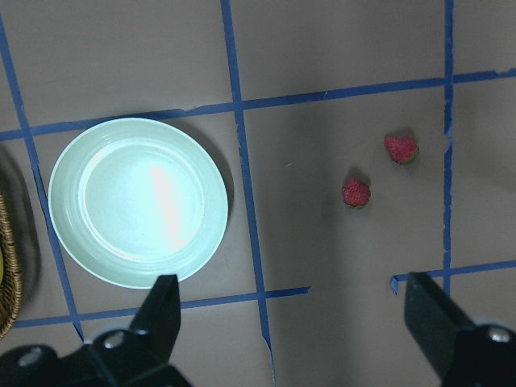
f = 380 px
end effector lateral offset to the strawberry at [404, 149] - Right by 14cm
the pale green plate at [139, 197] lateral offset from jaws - Left by 16cm
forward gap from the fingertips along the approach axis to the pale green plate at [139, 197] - 27cm
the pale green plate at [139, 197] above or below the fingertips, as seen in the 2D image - Above
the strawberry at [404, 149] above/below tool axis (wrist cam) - Up by 3cm
